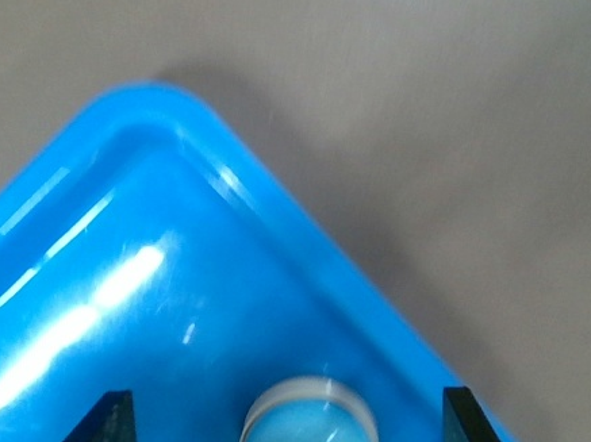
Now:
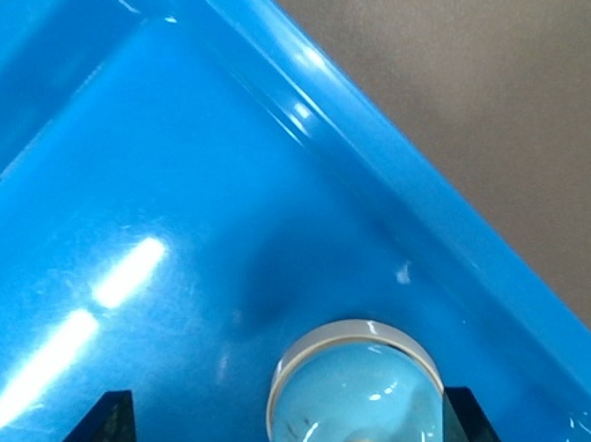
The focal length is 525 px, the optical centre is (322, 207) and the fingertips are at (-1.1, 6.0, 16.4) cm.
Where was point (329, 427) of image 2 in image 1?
out of view
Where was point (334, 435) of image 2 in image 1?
out of view
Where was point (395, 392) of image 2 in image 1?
[334, 441]
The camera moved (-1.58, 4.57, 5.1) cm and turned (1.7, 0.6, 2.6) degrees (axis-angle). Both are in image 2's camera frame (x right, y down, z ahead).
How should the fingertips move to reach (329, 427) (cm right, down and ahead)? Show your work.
Match in image 1: out of view, so can't triangulate
Depth by eye ≈ 16.3 cm
Right of the camera = (x − centre x) × depth ÷ focal length = (329 − 322) × 16.3 ÷ 525 = 0.2 cm
Down from the camera = (y − centre y) × depth ÷ focal length = (427 − 207) × 16.3 ÷ 525 = 6.8 cm
From the fingertips = (right, down, depth) − fingertips = (0.2, 6.8, 16.3) − (-1.1, 6.0, 16.4) = (1.3, 0.8, -0.1) cm
If I closed now, would that point be between the fingertips? yes
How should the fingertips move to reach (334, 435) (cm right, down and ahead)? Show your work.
Match in image 1: out of view, so can't triangulate
Depth by eye ≈ 16.2 cm
Right of the camera = (x − centre x) × depth ÷ focal length = (334 − 322) × 16.2 ÷ 525 = 0.4 cm
Down from the camera = (y − centre y) × depth ÷ focal length = (435 − 207) × 16.2 ÷ 525 = 7.0 cm
From the fingertips = (right, down, depth) − fingertips = (0.4, 7.0, 16.2) − (-1.1, 6.0, 16.4) = (1.5, 1.0, -0.2) cm
If I closed now, would that point be between the fingertips? maybe
